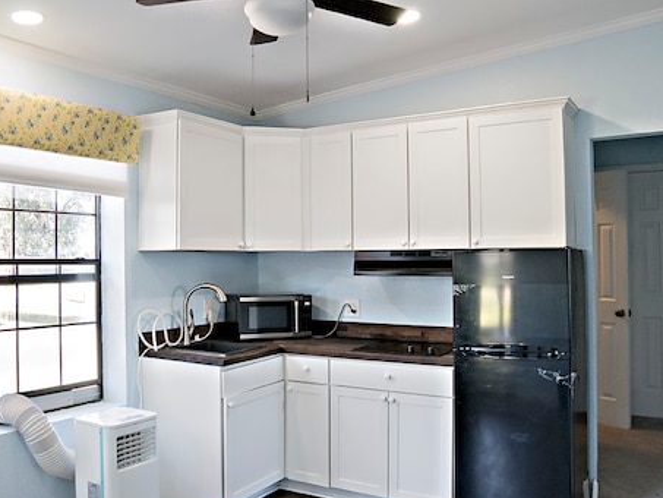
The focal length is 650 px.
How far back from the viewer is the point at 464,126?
143 inches

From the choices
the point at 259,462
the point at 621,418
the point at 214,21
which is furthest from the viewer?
the point at 621,418

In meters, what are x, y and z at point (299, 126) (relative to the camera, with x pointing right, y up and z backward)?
(-0.24, 0.89, -4.71)

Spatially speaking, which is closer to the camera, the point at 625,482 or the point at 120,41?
the point at 120,41

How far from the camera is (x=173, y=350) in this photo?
3753mm

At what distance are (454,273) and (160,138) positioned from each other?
1847 millimetres

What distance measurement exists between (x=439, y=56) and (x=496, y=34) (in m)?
0.40

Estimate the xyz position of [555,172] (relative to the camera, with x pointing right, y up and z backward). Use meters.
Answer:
(1.13, 0.39, -3.40)

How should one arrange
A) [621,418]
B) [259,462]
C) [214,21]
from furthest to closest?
1. [621,418]
2. [259,462]
3. [214,21]

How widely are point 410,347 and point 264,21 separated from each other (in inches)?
94.5

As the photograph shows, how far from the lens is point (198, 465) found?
3.57m

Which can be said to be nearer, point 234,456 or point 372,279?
point 234,456

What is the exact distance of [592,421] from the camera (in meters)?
3.68

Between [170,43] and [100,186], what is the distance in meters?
0.90

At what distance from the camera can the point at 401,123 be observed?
3.84 metres

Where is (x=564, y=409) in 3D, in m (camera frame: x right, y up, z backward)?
(1.11, -0.77, -3.25)

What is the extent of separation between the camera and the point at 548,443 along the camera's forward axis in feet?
10.7

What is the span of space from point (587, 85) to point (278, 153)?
1.83 m

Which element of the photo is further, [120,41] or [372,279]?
[372,279]

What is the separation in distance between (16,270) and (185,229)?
939 mm

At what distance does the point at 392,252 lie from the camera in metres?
4.02

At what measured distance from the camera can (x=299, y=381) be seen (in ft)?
12.9

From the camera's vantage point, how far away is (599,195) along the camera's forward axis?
18.2ft
